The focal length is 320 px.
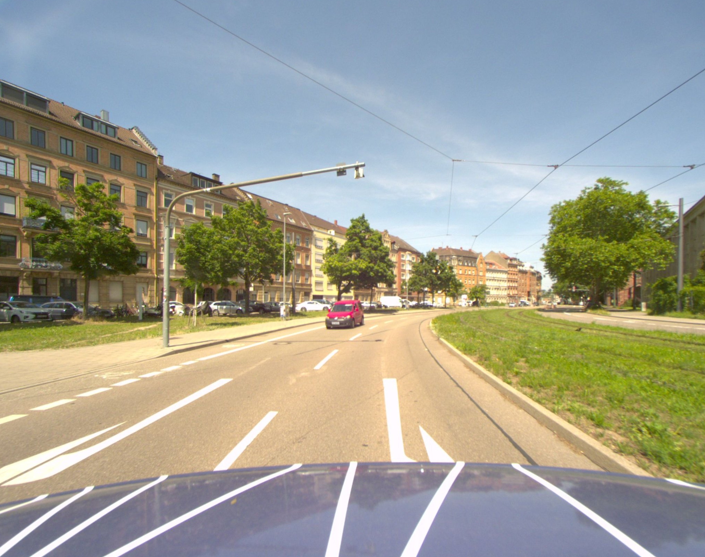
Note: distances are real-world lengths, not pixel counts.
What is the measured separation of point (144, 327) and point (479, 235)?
21.1 metres

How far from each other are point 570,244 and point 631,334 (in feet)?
97.9

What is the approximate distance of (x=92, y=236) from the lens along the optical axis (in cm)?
1839

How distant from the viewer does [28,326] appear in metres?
18.0

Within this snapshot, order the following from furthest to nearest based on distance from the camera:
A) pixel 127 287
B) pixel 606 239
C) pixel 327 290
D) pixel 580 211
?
1. pixel 327 290
2. pixel 580 211
3. pixel 606 239
4. pixel 127 287

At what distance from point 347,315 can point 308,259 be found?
135 feet

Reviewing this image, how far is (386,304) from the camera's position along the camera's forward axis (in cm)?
5503

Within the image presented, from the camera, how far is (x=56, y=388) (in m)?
6.63

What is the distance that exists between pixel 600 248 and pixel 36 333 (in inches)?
1940

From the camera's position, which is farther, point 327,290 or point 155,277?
point 327,290

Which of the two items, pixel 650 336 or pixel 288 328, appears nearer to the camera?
pixel 650 336

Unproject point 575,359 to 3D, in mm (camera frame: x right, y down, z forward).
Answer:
(5944, 2161, 8234)

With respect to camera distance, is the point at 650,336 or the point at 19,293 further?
the point at 19,293

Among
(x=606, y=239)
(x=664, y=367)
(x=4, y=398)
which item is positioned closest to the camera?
(x=4, y=398)

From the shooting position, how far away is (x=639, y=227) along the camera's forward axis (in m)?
39.2

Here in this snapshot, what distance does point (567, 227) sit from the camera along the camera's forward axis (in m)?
41.2

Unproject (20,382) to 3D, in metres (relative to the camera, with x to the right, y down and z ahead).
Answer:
(-7.25, 2.29, 6.78)

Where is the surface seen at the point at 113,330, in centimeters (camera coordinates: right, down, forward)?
(-1283, 284, 1686)

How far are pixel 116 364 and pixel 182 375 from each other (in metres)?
2.87

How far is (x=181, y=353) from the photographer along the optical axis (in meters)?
10.6

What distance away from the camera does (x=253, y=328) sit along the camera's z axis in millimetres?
19242

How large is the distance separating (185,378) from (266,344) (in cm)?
592

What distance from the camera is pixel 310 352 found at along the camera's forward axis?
10636 millimetres
